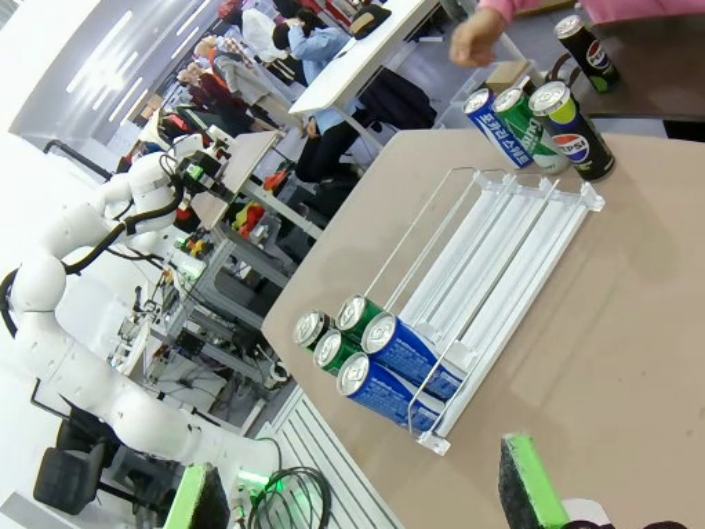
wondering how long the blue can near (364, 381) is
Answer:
5.1 inches
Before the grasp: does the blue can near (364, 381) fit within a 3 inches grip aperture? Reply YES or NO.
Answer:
YES
